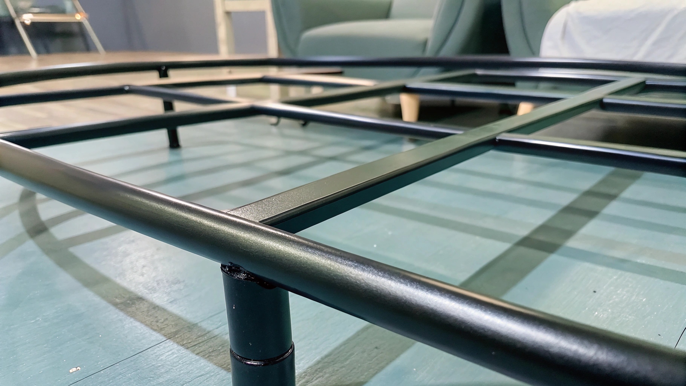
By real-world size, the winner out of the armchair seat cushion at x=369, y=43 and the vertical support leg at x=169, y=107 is the armchair seat cushion.
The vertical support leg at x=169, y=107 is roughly 0.03 m across.
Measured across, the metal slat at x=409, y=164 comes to 0.05 m.
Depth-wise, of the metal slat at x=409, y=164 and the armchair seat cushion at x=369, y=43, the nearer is the metal slat.
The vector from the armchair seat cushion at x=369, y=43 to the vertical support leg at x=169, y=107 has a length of 0.91 m.
